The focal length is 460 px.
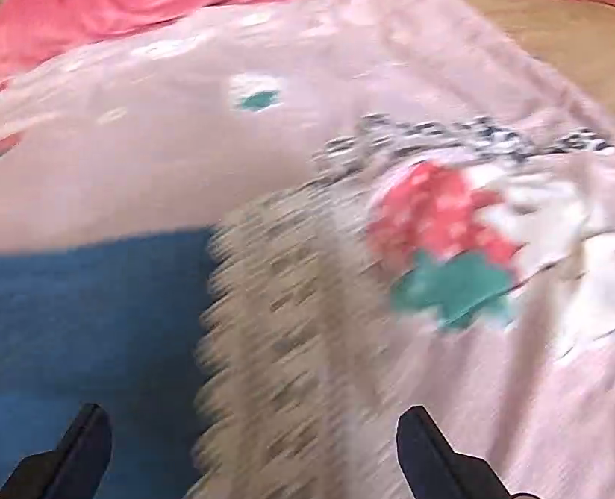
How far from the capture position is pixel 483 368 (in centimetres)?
15.8

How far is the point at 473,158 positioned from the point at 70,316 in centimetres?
24.8

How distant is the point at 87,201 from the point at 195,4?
57.8 centimetres

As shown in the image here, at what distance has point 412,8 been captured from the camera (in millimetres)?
435

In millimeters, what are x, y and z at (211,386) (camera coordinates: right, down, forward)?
(-36, 51, 164)

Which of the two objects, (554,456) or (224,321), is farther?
(224,321)

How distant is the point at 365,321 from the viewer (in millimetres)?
167

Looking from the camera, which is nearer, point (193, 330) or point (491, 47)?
point (193, 330)

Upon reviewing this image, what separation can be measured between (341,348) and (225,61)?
41.0 cm

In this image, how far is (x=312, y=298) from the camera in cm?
17.3

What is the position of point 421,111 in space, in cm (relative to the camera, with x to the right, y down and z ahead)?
(8.3, -10.0, 31.4)

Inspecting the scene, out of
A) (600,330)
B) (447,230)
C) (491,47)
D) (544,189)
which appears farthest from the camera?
(491,47)

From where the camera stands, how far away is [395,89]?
33.3 cm

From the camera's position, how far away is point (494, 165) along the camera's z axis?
262 mm

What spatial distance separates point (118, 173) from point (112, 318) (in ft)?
0.57

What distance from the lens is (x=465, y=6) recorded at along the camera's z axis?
0.40 metres

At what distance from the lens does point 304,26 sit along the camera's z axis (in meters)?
0.52

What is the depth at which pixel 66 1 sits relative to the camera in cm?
69.5

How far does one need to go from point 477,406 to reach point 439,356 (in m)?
0.02

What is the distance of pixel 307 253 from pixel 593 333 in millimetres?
130

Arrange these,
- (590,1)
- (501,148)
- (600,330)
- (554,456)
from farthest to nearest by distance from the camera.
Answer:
1. (590,1)
2. (501,148)
3. (600,330)
4. (554,456)

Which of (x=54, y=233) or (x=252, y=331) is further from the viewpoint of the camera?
(x=54, y=233)

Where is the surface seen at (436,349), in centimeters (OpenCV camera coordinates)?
(5.0, 3.7, 16.6)
